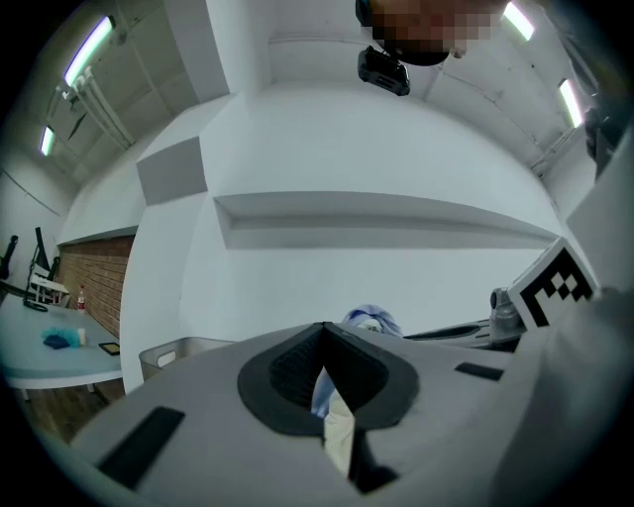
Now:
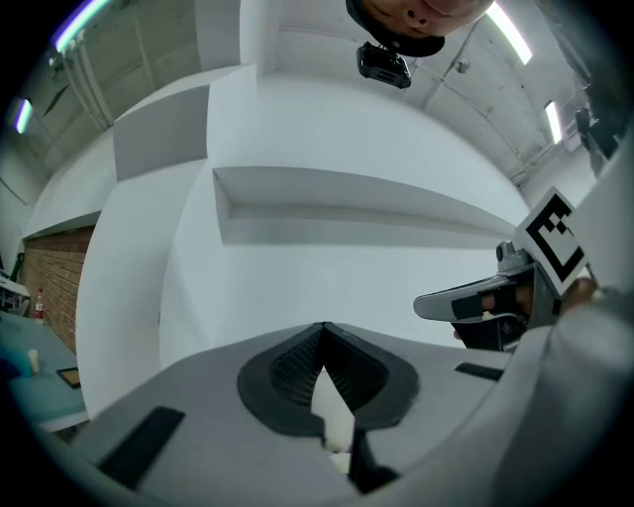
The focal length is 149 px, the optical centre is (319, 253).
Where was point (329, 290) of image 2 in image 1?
[301, 285]
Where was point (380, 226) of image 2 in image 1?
[355, 230]
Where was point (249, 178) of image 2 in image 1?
[240, 202]
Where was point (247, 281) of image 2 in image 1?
[242, 276]
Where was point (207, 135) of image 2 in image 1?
[205, 174]
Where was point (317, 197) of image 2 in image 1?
[295, 210]
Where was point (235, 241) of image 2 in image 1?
[237, 248]
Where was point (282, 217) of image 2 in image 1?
[270, 227]
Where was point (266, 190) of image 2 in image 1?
[255, 208]
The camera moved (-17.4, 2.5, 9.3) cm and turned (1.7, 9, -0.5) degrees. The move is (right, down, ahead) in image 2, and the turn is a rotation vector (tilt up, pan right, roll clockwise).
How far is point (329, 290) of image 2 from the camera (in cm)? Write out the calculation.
Same point in image 1: (301, 285)
Lens distortion: small
Without the rotation = (301, 285) rotated by (-1.7, -9, 0.5) degrees = (276, 291)
Shift in x = 276 - 329 = -53 px
Pixels from centre = 276 - 319 = -43 px
Depth = (focal length * move right - pixels from centre * move ahead) / shift = (149 * (-17.4) - (-43) * 9.3) / (-53) = (-2592.6 - (-399.9)) / (-53) = -2192.7 / (-53) = 41.4 cm
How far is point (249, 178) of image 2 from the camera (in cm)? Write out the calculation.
Same point in image 1: (240, 202)
Lens distortion: too large to triangulate
Depth: about 35.5 cm
